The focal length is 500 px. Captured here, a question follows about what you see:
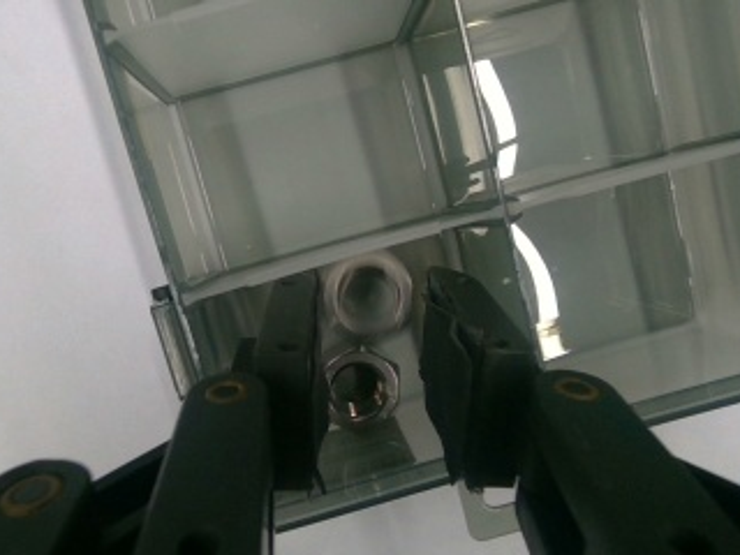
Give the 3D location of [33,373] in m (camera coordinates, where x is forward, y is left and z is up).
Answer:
(0.128, 0.090, -0.026)

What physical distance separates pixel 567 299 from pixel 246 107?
0.10 meters

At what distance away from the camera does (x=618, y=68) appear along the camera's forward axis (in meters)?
0.14

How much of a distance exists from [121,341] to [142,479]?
0.08 m

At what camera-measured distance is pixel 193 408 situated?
2.46 inches

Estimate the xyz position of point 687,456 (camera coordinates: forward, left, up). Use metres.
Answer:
(0.155, -0.093, -0.053)

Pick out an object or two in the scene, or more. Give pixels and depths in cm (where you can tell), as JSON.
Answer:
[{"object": "white ring", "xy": [368, 287]}, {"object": "nut", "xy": [361, 385], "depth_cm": 11.0}]

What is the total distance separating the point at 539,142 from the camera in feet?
0.45

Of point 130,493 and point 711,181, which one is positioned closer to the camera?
point 130,493

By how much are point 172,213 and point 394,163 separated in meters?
0.06

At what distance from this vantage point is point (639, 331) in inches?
5.84

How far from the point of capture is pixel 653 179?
0.471ft

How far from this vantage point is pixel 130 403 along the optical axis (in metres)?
0.13

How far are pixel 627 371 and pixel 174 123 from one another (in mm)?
142

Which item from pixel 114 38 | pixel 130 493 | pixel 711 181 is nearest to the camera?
pixel 130 493

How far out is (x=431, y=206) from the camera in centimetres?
13.6

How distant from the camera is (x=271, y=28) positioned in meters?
0.10

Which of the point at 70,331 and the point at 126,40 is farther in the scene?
the point at 70,331
